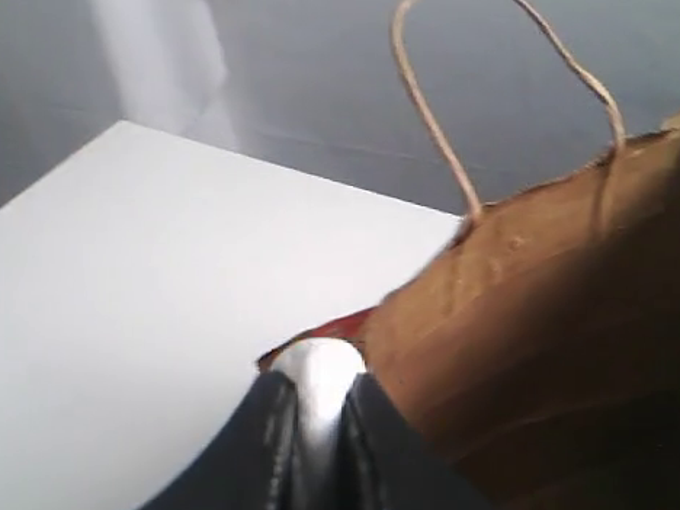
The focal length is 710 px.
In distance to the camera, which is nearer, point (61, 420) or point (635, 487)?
point (635, 487)

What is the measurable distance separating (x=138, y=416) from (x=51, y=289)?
0.612 ft

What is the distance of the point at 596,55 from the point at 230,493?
76.0 cm

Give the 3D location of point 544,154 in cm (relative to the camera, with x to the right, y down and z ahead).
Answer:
(23.8, -11.7, 85.7)

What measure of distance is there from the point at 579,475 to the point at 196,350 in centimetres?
29.9

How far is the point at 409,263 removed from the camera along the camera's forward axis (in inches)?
24.46

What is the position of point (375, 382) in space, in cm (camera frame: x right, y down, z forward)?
(0.6, 2.0, 11.4)

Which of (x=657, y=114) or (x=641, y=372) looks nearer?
(x=641, y=372)

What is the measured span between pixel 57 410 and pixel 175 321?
0.382ft

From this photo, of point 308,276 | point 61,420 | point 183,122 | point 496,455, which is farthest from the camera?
point 183,122

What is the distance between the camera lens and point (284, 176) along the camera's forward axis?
2.415 feet

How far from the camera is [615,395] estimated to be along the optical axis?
1.385 feet

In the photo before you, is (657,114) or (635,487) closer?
(635,487)

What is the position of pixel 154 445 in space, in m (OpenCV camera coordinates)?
(-0.136, 0.140, 0.519)

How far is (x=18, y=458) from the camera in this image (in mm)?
526

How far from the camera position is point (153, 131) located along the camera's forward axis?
834mm

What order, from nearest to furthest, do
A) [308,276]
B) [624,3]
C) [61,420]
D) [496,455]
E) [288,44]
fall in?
1. [496,455]
2. [61,420]
3. [308,276]
4. [624,3]
5. [288,44]

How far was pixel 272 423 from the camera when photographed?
3.76 inches

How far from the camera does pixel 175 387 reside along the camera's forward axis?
0.556 meters

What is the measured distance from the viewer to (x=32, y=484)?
508mm

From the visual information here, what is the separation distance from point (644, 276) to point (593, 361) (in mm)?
62

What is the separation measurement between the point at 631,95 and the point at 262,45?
485 mm

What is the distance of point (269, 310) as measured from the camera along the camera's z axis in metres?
0.604
